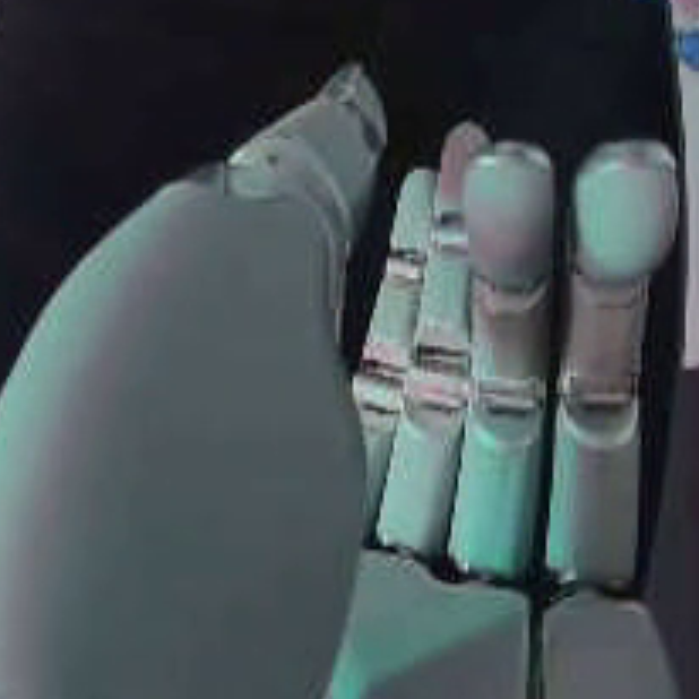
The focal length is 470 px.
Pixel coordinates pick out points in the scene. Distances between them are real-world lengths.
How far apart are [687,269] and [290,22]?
30.30 inches

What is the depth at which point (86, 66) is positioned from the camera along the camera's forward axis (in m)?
0.904

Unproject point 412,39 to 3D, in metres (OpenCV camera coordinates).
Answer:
(0.117, -0.417, 0.707)

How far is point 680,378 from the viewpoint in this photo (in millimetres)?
256

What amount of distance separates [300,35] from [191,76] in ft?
0.784

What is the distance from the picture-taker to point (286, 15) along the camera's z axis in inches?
30.66

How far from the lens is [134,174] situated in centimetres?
84.2

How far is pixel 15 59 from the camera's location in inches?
38.84

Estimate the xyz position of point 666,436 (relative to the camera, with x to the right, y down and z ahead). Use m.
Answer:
(0.204, 0.050, 0.260)

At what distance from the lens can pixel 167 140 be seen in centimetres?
82.6

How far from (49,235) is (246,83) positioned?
0.543 metres

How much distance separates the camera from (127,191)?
841 mm

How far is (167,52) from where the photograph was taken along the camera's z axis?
84.3 cm

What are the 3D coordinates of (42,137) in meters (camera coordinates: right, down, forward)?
(-0.759, -0.410, 0.922)

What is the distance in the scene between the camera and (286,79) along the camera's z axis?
77.0 cm
